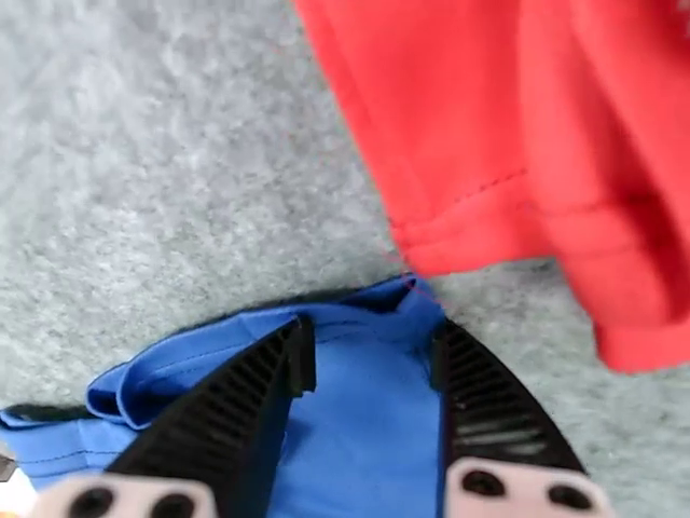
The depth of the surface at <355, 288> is 11.9 centimeters.
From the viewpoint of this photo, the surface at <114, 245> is 12.4 centimeters away.
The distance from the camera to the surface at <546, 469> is 7.7 centimeters.
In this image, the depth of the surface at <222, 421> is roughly 9.2 centimeters.
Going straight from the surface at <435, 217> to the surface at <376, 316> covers 3.6 centimeters.
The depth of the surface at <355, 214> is 10.4 centimeters.
